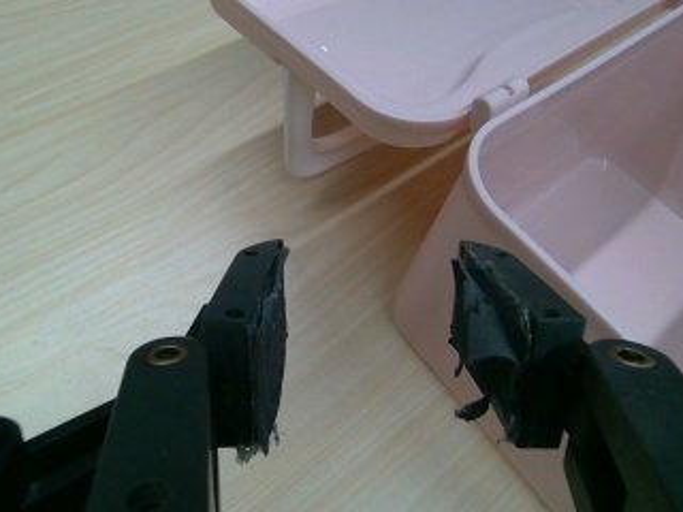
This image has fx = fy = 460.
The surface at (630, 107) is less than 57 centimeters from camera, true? Yes.
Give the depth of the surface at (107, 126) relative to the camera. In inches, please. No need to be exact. Around 11 inches.
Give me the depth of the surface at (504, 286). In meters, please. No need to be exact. Around 0.09 meters.
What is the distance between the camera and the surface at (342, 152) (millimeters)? Around 271 millimeters.
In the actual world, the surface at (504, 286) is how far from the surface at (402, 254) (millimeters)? Around 183 millimeters.
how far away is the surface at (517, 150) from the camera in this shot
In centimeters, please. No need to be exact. Around 20 centimeters.
